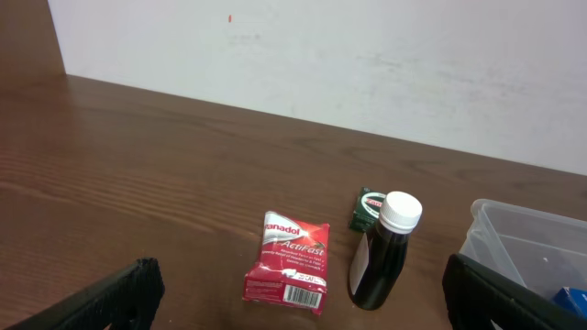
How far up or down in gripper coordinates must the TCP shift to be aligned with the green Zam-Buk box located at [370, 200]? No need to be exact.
Go 13 cm down.
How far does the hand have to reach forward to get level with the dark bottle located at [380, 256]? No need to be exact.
That'd be 11 cm.
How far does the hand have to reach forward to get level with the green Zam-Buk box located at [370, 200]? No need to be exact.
That'd be 25 cm.
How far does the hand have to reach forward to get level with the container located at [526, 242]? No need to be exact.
That'd be 15 cm.
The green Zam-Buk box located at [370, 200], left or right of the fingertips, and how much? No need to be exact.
My estimate is 9 cm to the right.
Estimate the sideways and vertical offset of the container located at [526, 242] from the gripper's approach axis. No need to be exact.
Aligning the claw with the container located at [526, 242] in the end effector's frame takes 22 cm to the right and 12 cm down.
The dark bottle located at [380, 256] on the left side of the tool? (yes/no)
No.
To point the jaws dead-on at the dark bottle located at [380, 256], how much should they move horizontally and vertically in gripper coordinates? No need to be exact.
Go 7 cm to the right and 10 cm down.
